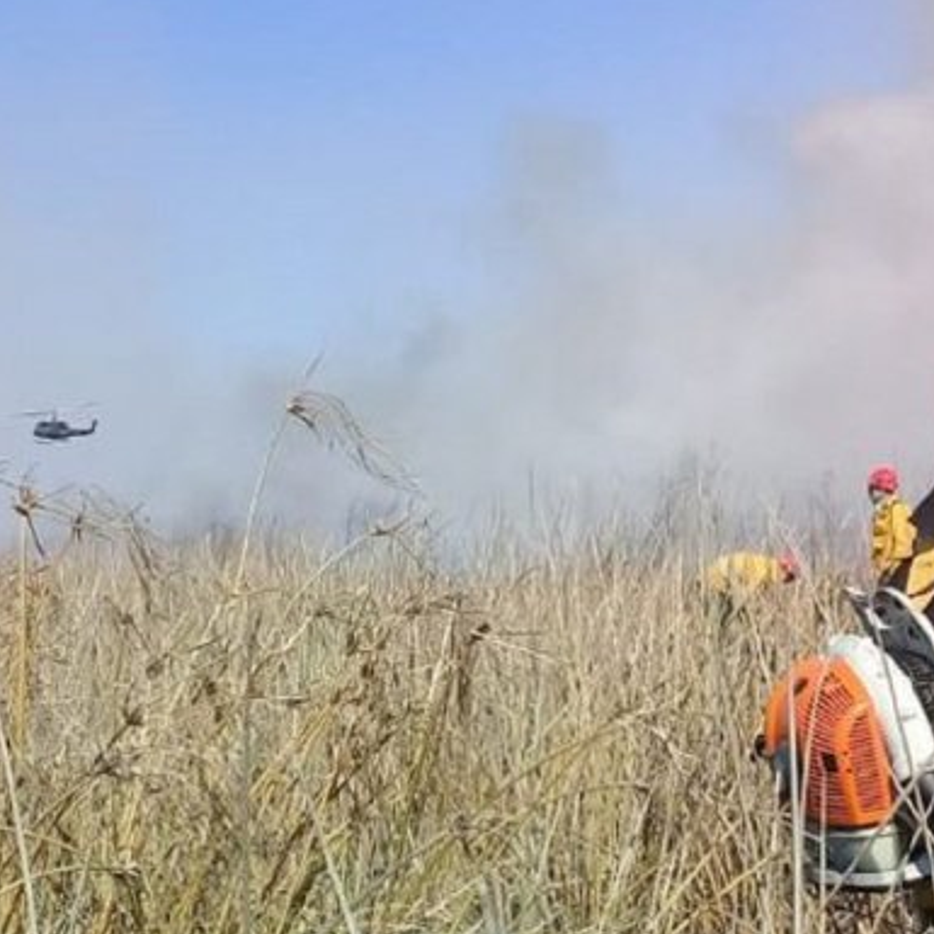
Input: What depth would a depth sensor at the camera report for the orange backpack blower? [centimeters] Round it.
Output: 358 cm.
